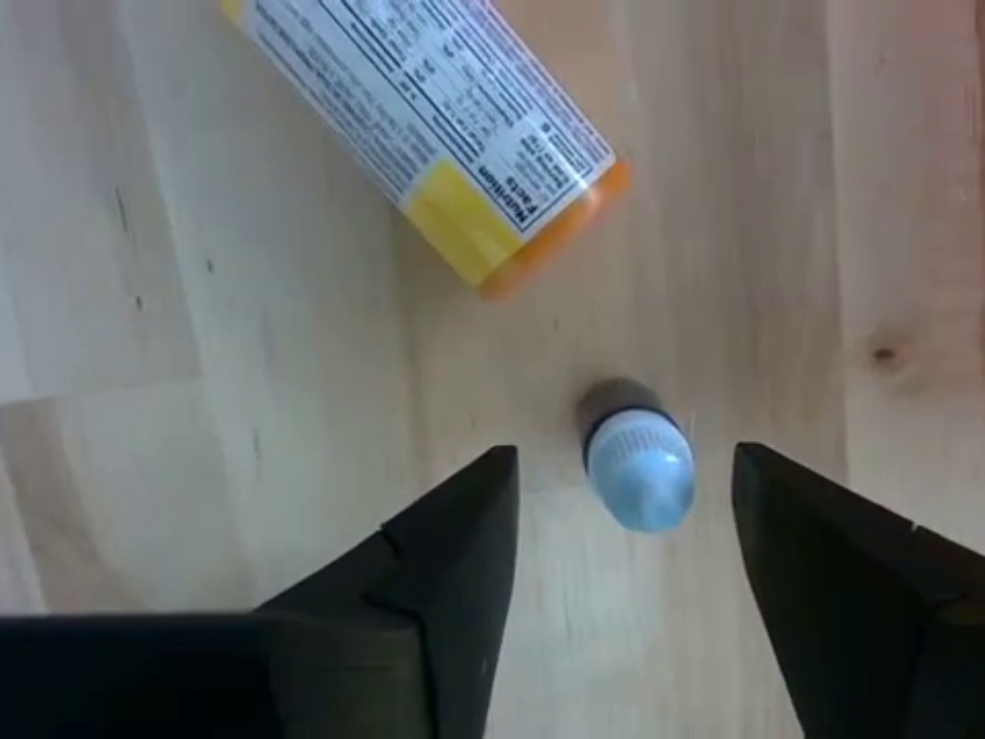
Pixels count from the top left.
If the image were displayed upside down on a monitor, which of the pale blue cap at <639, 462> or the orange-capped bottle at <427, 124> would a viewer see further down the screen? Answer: the orange-capped bottle
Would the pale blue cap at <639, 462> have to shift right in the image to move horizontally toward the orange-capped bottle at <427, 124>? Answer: no
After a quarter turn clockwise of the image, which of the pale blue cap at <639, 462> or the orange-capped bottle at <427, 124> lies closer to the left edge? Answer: the pale blue cap
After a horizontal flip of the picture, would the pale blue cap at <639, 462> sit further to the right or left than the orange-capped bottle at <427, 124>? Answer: left
